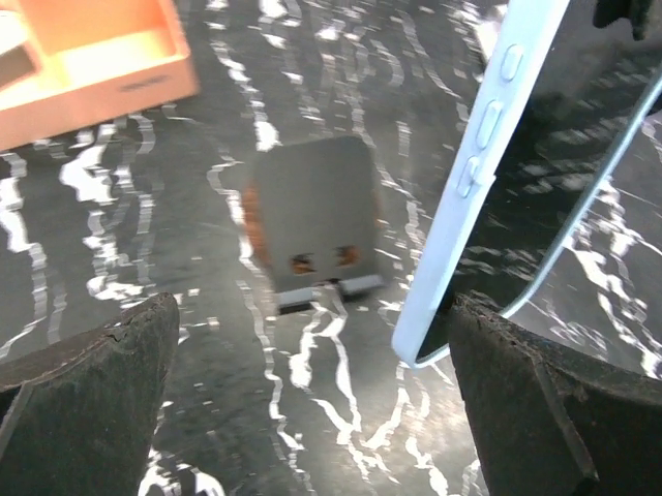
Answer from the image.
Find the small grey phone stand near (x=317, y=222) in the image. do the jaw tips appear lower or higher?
lower

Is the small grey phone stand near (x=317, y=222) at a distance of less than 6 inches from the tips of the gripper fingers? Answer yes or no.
yes

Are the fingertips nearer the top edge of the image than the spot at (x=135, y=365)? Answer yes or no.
yes

